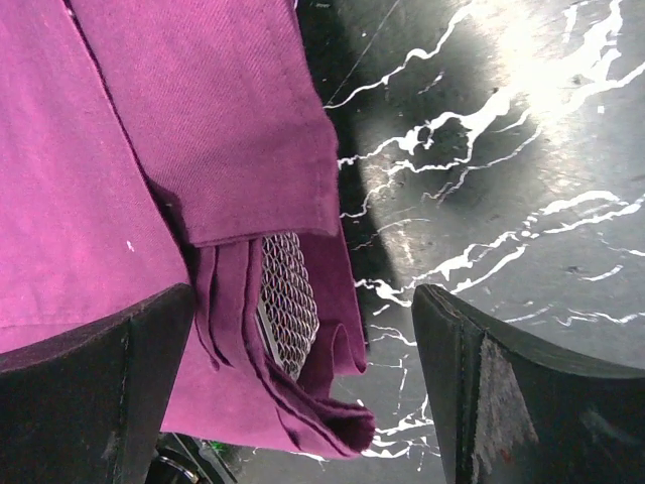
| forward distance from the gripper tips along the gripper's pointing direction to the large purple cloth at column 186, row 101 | 1.6 centimetres |
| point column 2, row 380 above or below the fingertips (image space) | below |
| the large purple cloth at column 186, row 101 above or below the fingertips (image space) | above |
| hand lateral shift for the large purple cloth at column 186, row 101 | left by 2.9 centimetres |
